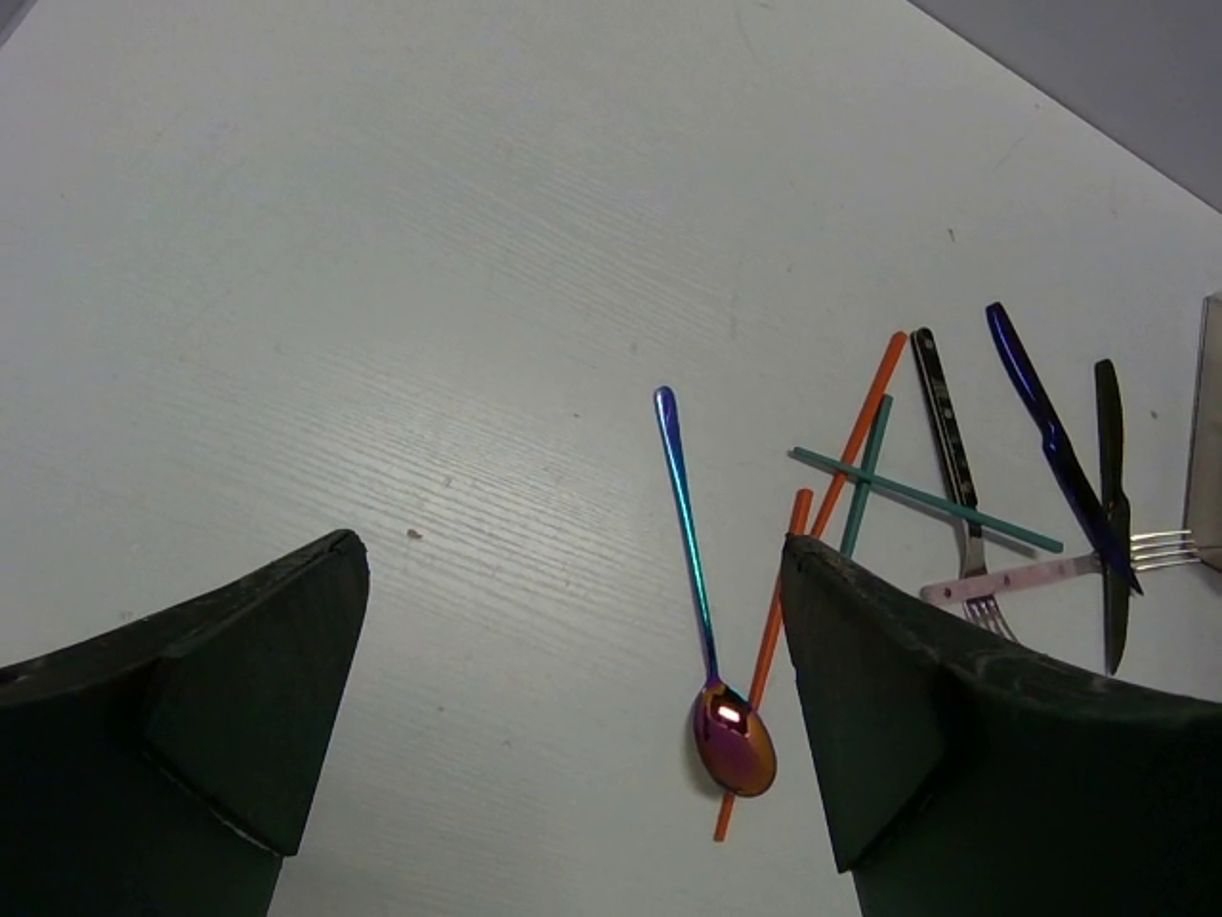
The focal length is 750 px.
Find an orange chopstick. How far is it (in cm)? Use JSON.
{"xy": [898, 342], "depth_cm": 46.4}
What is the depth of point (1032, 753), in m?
0.06
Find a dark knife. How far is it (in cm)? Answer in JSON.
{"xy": [1058, 449], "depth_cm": 49.0}
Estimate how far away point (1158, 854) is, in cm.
5.3
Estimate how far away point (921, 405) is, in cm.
46.3
